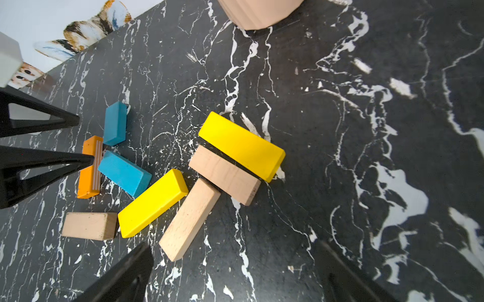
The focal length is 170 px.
the small tan block at pixel 202,197 distance (gripper tips): 8 cm.
the long yellow block at pixel 169,190 depth along approach from fingertips: 9 cm.
left or right from the jaws to the long yellow block at pixel 169,190: Left.
the longer teal block at pixel 120,170 fingertip range: 20 cm.
